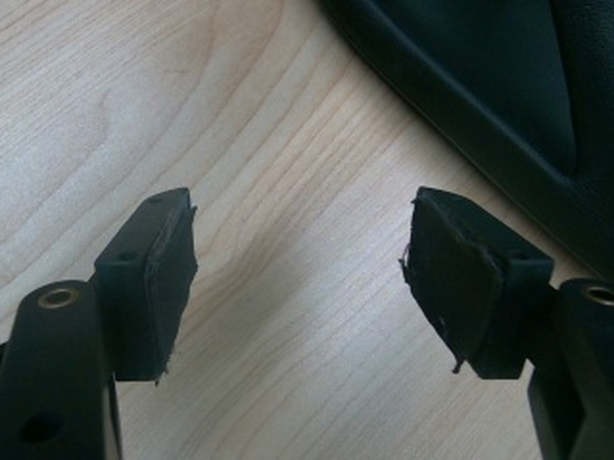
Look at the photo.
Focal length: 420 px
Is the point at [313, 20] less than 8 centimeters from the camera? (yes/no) no
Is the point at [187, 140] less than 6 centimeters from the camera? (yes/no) no
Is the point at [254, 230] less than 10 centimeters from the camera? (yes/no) no
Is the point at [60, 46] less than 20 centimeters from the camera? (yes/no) yes
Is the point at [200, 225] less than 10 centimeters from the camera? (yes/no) no
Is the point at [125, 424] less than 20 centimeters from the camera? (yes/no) yes
